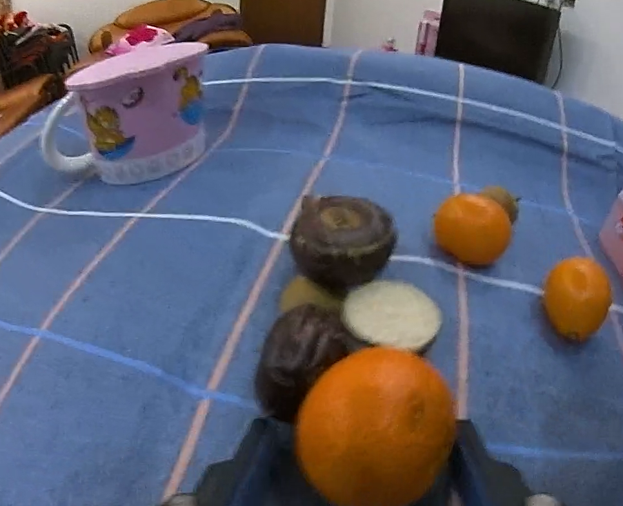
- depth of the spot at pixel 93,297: 16.3 cm
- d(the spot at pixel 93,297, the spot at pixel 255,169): 13.3 cm
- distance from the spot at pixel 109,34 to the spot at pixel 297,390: 386.7 cm
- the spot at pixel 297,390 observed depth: 10.5 cm
